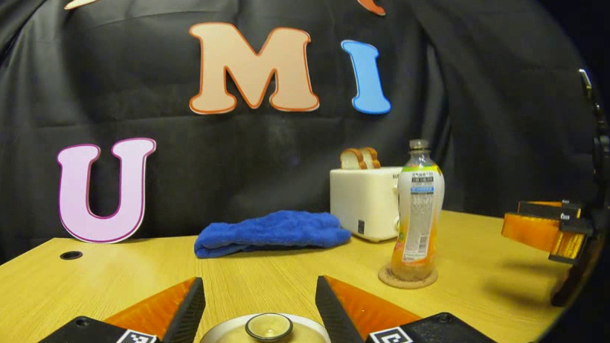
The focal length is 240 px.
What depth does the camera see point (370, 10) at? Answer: 724 mm
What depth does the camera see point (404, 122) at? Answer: 722 mm
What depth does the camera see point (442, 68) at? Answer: 686 mm
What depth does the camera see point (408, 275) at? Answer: 253 mm
